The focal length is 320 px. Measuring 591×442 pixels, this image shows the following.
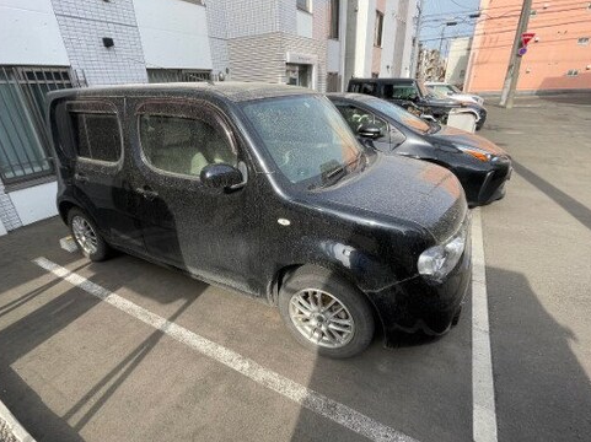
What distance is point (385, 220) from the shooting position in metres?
2.00

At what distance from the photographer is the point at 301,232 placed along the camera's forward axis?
2.17 meters

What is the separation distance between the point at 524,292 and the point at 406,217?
1974 millimetres

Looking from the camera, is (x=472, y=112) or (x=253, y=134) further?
(x=472, y=112)

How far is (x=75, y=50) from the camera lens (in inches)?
203

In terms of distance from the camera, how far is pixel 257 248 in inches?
93.9

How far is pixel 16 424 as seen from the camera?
5.98 feet

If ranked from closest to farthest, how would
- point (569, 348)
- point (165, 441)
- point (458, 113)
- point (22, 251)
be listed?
point (165, 441) → point (569, 348) → point (22, 251) → point (458, 113)

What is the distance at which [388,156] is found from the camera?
319 cm

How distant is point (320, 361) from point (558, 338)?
6.11 feet

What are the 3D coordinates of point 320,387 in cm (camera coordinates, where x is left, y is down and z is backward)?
(-16, 114, -221)

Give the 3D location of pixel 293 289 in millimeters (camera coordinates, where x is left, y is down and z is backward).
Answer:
(24, 504, -2371)

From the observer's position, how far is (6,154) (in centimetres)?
464

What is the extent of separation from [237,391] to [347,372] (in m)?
0.78

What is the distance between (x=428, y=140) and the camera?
14.8ft

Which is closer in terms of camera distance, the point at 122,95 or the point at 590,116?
the point at 122,95

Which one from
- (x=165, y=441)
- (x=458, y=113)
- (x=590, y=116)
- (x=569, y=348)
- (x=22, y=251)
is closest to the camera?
(x=165, y=441)

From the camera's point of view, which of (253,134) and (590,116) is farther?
(590,116)

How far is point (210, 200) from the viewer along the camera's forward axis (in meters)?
2.42

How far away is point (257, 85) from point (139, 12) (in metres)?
5.01

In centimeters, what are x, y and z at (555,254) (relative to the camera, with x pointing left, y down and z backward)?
(-291, 38, -380)

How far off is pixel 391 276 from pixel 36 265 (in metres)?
4.15

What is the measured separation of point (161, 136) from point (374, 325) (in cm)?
220
